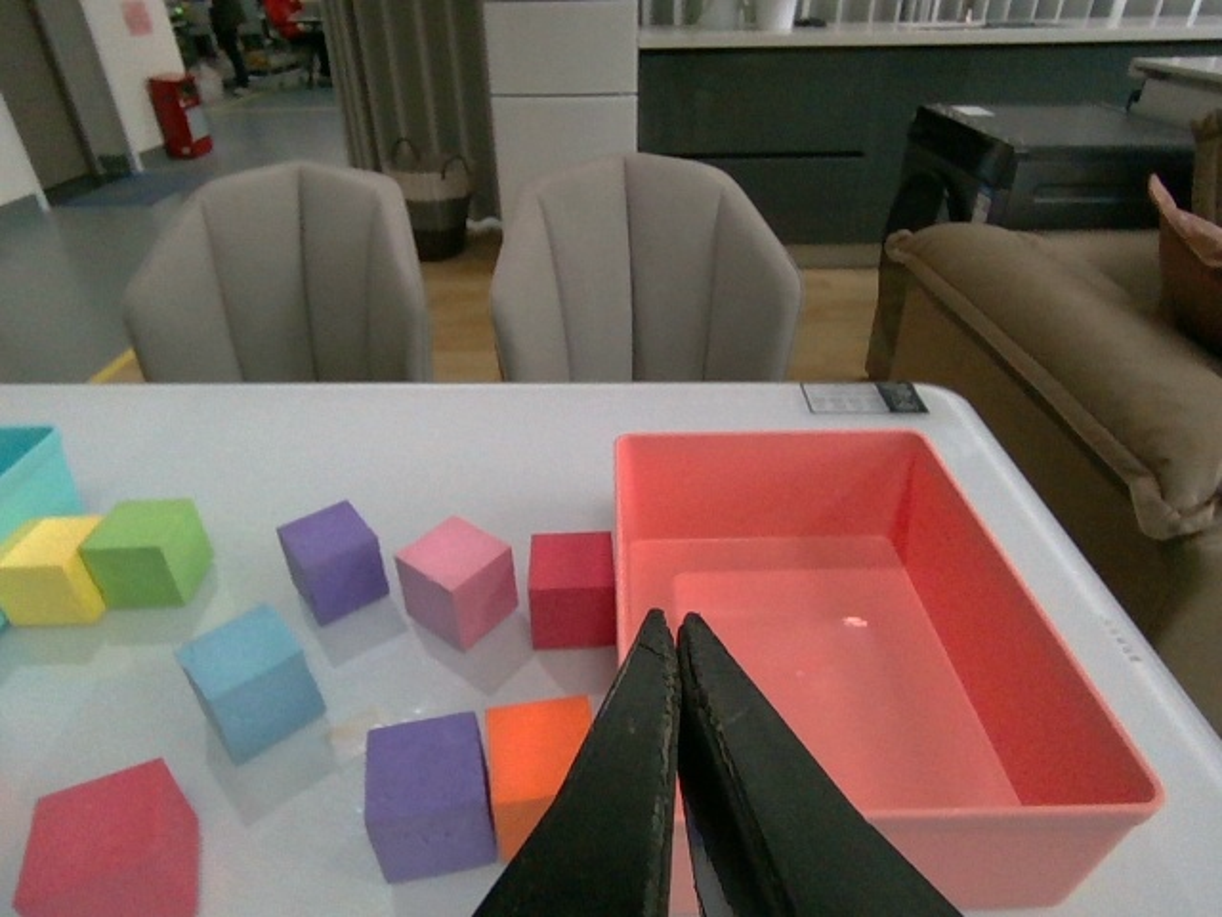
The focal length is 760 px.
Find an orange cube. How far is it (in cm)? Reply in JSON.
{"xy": [537, 736], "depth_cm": 41.6}
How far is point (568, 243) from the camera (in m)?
1.090
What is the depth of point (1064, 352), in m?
1.149
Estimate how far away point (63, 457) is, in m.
0.641
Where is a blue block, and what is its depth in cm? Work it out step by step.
Position in the image: (256, 688)
Edges: (224, 626), (283, 737)
Size in pixels = √((283 - 224)² + (737 - 626)²) = 126 px
Physical size ≈ 8.2 cm
Depth = focal length × physical size / size in pixels = 760 × 8.2 / 126 = 49.5 cm
